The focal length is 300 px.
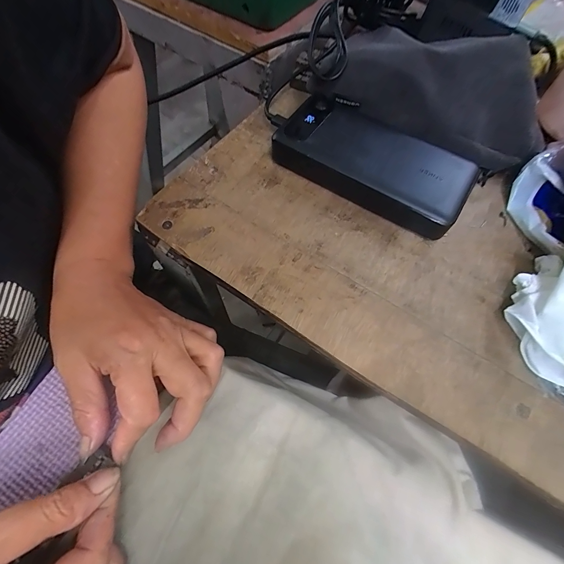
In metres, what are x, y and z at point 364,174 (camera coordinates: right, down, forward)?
(0.062, -0.081, 0.230)

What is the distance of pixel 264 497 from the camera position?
18.4cm

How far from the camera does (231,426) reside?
0.202 metres

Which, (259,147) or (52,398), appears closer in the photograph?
(52,398)

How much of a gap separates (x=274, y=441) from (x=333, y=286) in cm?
11.1

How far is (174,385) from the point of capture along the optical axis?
0.182m

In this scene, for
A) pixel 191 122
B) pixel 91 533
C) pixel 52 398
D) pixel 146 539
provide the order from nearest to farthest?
pixel 91 533
pixel 146 539
pixel 52 398
pixel 191 122

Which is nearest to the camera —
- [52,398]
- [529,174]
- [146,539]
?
[146,539]

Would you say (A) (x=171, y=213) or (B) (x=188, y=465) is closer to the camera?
(B) (x=188, y=465)

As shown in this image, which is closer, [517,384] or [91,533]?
[91,533]

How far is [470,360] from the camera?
7.69 inches

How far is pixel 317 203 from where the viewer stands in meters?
0.246

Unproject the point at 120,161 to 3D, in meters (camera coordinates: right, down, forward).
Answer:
(-0.129, -0.097, 0.243)

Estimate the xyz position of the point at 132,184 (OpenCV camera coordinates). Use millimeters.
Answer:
(-124, -81, 253)

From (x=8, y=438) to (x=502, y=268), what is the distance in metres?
0.356

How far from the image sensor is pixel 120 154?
24.4 centimetres

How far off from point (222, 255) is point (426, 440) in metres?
0.196

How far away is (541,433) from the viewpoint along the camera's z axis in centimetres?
17.9

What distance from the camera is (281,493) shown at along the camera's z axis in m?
0.185

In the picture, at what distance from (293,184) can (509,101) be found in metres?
0.182

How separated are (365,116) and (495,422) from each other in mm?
246

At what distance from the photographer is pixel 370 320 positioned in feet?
0.673

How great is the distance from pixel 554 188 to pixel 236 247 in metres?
0.241
